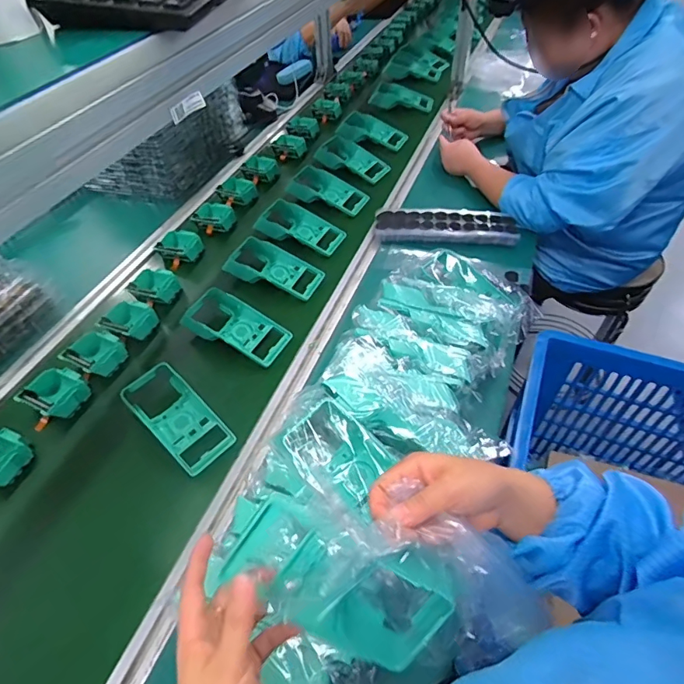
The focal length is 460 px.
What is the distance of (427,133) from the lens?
4.180ft

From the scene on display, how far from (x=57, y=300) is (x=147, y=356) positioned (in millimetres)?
237

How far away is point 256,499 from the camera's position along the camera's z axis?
1.746 feet

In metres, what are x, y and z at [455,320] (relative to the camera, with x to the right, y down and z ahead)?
(0.172, -0.032, 0.695)

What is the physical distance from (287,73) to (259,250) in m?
0.860

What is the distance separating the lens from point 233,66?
0.434 m

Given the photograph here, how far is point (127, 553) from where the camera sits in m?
0.686

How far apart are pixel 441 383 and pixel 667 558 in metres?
0.332

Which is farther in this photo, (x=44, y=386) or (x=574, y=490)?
(x=44, y=386)

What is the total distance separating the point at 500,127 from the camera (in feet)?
3.822

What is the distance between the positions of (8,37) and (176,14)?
0.125 meters

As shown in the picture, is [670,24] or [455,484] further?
[670,24]

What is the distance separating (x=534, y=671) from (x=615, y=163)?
0.877 metres

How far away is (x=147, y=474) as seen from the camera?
0.731 meters

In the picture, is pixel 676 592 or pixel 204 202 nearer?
pixel 676 592

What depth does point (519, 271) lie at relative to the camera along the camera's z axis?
900 millimetres

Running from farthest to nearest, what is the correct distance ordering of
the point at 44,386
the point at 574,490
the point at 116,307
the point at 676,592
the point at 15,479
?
1. the point at 116,307
2. the point at 44,386
3. the point at 15,479
4. the point at 574,490
5. the point at 676,592

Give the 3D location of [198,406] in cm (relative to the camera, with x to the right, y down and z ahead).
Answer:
(-21.8, 9.7, 69.8)

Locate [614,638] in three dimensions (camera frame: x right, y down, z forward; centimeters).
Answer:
(15.9, 17.3, 26.9)

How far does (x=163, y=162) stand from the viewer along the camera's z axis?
1033 mm

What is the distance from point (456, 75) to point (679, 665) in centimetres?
157.2

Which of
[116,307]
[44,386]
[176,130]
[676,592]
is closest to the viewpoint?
[676,592]

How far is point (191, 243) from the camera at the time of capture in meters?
0.938
